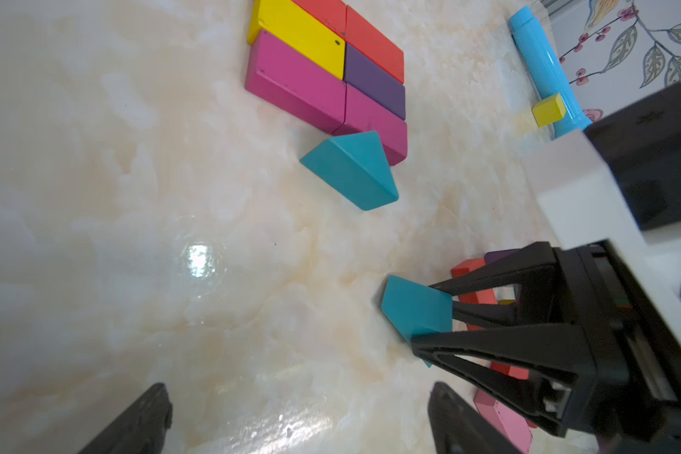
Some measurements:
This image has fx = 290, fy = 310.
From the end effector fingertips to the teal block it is 4.0 in.
